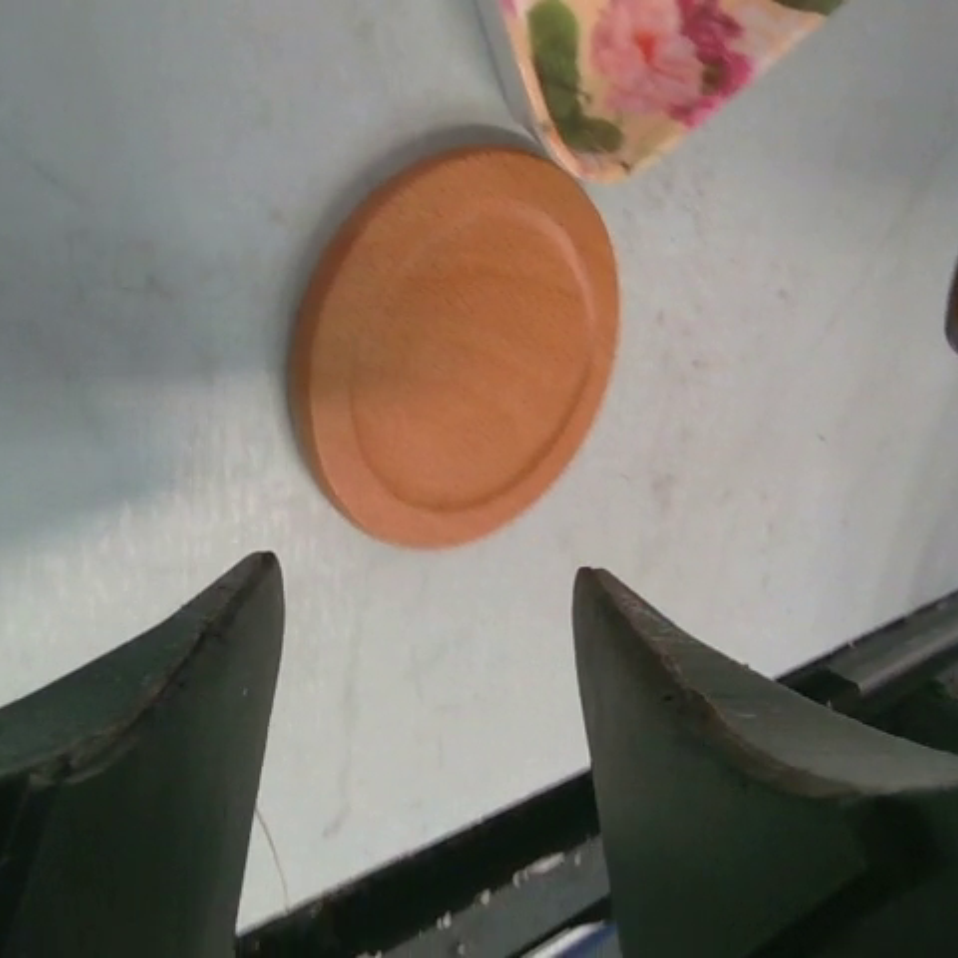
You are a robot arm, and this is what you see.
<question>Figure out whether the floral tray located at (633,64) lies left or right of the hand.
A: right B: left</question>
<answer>A</answer>
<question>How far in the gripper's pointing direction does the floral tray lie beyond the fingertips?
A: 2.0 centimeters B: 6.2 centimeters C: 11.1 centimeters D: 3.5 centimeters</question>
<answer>C</answer>
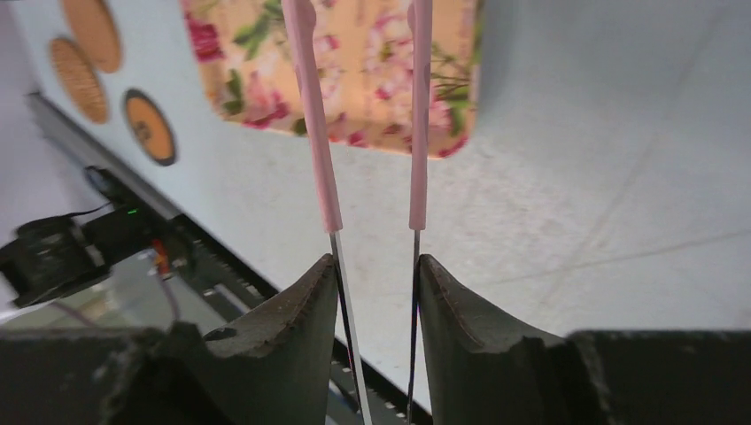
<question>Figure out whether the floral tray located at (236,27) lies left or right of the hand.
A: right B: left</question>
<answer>B</answer>
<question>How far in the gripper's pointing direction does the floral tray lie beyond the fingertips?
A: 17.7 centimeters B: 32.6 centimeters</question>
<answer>A</answer>
